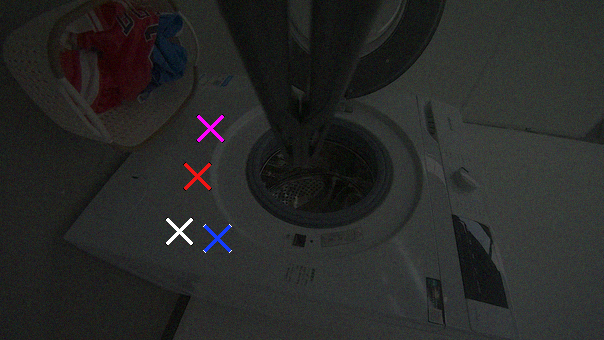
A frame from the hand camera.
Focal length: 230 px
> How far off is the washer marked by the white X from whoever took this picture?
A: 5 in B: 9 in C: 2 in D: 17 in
D
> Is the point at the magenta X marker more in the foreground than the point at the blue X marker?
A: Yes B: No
B
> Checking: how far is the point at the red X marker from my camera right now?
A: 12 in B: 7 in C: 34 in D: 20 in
D
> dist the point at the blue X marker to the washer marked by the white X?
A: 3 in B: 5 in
A
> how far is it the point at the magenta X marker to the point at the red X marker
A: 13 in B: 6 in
B
